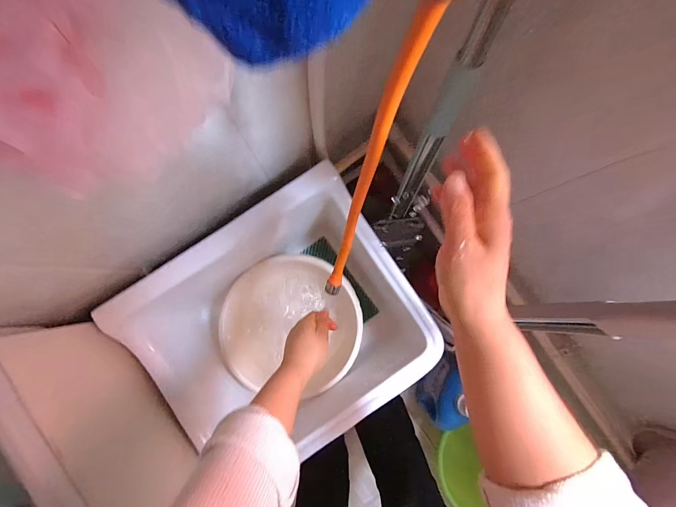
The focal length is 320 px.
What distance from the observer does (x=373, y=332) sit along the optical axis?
80.6cm

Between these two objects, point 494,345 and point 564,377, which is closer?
point 494,345

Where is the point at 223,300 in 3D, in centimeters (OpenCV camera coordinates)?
(-25.5, 10.5, 70.2)

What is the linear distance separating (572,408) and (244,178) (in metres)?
0.802

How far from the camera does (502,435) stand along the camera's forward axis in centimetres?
24.9

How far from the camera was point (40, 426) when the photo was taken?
1.259 ft

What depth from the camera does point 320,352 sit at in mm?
433

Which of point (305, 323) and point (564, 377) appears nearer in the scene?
point (305, 323)

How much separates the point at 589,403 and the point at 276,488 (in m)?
0.657

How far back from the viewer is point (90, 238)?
45.8 centimetres

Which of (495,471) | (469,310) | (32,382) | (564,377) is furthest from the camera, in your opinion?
(564,377)

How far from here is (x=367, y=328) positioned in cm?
81.6

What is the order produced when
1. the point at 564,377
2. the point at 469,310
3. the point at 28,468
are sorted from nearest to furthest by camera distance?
the point at 469,310 < the point at 28,468 < the point at 564,377

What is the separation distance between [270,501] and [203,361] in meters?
0.444

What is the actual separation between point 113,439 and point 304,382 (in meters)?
0.301

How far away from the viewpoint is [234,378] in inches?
27.15

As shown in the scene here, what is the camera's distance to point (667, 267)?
35.4 cm

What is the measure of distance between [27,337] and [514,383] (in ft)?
1.980

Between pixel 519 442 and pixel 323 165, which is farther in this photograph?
pixel 323 165

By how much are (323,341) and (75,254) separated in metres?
0.378

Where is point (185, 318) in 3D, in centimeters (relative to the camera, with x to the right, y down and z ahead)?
(-30.2, 12.8, 62.8)

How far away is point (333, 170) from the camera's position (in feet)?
1.942

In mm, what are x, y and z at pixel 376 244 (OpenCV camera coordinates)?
(75, -18, 616)
